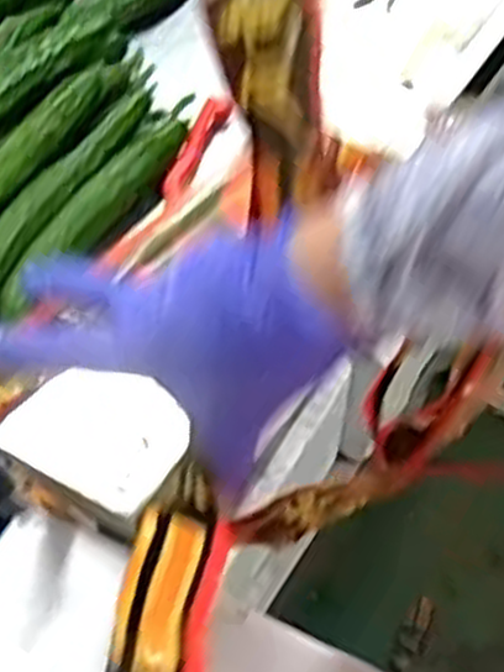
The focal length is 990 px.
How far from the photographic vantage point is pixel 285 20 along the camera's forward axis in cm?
41.5

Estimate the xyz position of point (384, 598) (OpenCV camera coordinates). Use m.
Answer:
(0.192, 0.379, 1.389)

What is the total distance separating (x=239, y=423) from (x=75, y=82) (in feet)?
1.225

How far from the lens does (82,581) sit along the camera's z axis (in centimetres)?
58.7

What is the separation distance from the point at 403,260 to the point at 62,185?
1.294 feet

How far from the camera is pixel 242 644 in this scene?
1.849 ft

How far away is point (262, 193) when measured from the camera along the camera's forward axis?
46.5 centimetres

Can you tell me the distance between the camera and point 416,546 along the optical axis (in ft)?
4.743

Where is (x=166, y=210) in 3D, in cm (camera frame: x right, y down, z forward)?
(-6.3, -9.0, 74.6)

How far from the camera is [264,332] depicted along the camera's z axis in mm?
399

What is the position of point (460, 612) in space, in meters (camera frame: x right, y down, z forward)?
(0.303, 0.402, 1.395)

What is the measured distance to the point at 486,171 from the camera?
1.193 ft

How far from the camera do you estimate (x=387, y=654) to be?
1353 mm

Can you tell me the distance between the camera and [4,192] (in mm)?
711
